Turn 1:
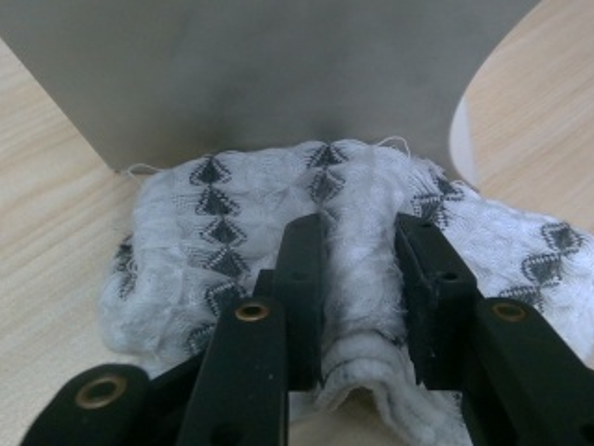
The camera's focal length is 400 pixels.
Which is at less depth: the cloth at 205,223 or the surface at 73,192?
the cloth at 205,223
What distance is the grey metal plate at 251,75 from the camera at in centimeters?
approx. 9.0 centimetres
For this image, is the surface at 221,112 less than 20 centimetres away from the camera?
yes
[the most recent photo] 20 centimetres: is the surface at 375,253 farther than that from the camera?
no
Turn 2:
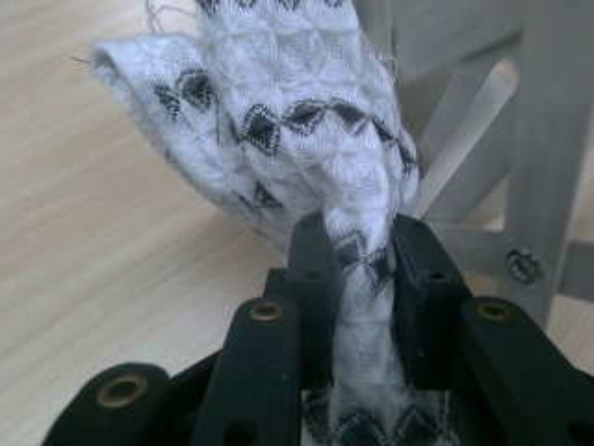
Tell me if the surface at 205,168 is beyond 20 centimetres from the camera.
no
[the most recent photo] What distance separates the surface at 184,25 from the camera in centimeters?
approx. 25.2 centimetres
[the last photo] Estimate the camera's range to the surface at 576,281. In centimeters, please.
approx. 7.8 centimetres
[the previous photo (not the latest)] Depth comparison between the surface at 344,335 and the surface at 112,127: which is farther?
the surface at 112,127
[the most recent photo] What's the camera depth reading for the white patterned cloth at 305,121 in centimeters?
approx. 9.0 centimetres
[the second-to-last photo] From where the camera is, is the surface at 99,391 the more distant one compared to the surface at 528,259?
no
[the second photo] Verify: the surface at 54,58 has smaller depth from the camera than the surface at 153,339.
no
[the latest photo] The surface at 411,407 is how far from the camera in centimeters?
approx. 8.2 centimetres
